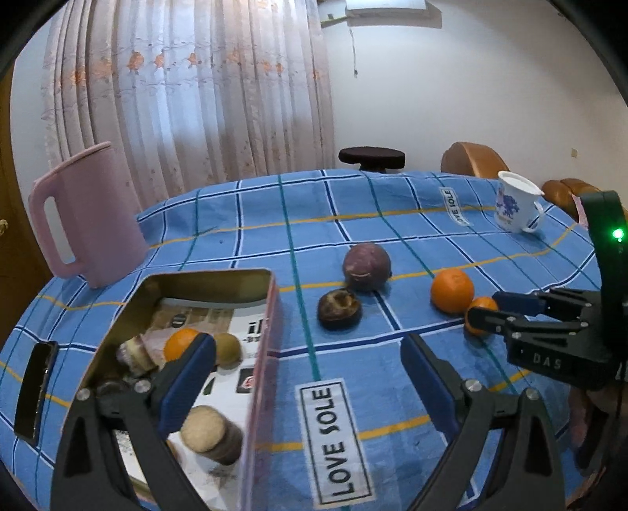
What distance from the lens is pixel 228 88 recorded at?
3.349ft

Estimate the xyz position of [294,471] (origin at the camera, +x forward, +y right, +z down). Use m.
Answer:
(0.111, -0.008, 0.126)

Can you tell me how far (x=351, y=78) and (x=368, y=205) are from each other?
2396 millimetres

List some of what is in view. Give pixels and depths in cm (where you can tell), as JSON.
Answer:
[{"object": "pink jug", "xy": [84, 216]}, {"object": "dark stool", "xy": [371, 156], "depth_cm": 181.9}, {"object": "kiwi", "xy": [228, 348], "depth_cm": 17.7}, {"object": "pink tin", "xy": [264, 354], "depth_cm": 14.7}, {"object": "black phone", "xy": [35, 389]}]

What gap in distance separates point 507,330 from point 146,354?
28.0 cm

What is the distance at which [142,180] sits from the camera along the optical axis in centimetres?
80.3

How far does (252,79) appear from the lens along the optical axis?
44.03 inches

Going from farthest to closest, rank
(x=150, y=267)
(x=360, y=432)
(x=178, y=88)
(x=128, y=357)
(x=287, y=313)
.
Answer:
(x=178, y=88) > (x=150, y=267) > (x=287, y=313) > (x=128, y=357) > (x=360, y=432)

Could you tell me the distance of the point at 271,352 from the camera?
0.164 m

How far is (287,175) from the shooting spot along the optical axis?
1.356ft

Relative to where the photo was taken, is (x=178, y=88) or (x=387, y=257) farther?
(x=178, y=88)

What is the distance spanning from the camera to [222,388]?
16.3cm

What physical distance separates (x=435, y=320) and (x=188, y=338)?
0.723 ft

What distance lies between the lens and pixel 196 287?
22.9 cm

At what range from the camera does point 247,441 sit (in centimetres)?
9.4

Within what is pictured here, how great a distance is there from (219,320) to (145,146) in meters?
0.968

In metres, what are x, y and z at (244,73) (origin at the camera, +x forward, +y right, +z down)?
(1.060, -0.379, -1.179)
